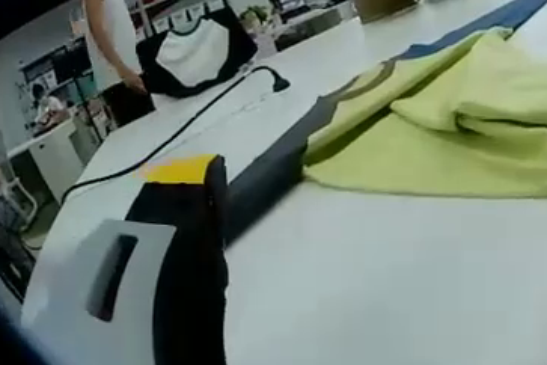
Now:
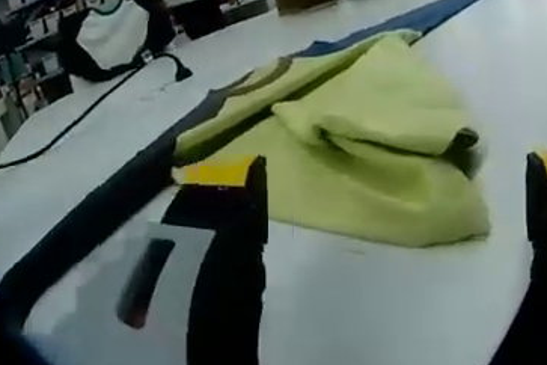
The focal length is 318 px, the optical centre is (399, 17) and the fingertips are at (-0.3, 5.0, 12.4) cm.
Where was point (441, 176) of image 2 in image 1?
out of view
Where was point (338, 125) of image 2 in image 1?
[472, 109]
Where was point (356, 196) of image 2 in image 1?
[489, 166]
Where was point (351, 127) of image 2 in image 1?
[484, 109]
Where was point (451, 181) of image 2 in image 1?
out of view
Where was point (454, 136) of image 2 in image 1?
out of view
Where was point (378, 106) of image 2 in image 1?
[501, 91]
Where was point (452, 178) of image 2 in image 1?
out of view
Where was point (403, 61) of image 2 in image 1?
[506, 53]
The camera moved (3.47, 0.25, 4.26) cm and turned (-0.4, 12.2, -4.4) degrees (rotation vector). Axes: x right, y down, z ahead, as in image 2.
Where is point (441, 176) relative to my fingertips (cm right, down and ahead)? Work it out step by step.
Match in image 1: out of view, so can't triangulate
Depth ≈ 13.7 cm
Right of the camera ≈ 2.0 cm
Down from the camera ≈ 7.5 cm
Offset = (right, down, depth) − fingertips = (2.0, 7.5, 13.7) − (-0.3, 5.0, 12.4) = (2.3, 2.5, 1.3) cm
Between the fingers? no
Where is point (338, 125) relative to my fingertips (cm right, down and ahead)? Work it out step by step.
Match in image 1: (472, 109)
Lens distortion: too large to triangulate
Depth ≈ 17.1 cm
Right of the camera ≈ -3.5 cm
Down from the camera ≈ 6.2 cm
Offset = (right, down, depth) − fingertips = (-3.5, 6.2, 17.1) − (-0.3, 5.0, 12.4) = (-3.2, 1.2, 4.7) cm
Between the fingers? no
